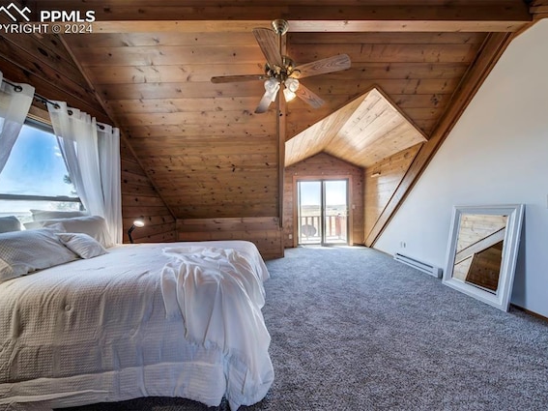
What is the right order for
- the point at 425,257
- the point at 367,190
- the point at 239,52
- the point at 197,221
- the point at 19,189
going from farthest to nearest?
the point at 367,190
the point at 197,221
the point at 425,257
the point at 239,52
the point at 19,189

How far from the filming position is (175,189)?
4140 millimetres

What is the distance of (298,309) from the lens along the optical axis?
7.70 ft

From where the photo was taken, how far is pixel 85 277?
51.2 inches

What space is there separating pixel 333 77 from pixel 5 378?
3.47 meters

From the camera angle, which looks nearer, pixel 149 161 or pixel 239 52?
pixel 239 52

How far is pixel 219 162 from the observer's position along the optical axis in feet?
12.1

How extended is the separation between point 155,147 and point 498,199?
14.2ft

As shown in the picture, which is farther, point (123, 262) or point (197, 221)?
point (197, 221)

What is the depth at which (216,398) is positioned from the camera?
1.17 meters

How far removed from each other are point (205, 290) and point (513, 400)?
5.70 ft

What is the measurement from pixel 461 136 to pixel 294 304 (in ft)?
9.92

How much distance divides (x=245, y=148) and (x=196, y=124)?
736mm

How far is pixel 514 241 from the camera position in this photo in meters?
2.15

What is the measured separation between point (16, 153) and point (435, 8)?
12.5 ft

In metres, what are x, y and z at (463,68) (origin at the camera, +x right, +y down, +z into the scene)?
(2.32, -1.68, 2.74)

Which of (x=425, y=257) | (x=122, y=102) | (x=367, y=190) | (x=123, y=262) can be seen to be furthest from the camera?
(x=367, y=190)

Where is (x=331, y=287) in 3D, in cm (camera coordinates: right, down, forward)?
(75, 106, 297)

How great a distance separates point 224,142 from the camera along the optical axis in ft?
11.0

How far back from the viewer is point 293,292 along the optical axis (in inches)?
111

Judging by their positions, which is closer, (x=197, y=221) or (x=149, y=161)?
(x=149, y=161)

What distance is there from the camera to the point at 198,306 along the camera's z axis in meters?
1.18

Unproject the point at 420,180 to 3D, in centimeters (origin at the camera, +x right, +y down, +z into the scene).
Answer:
(247, -42, 379)
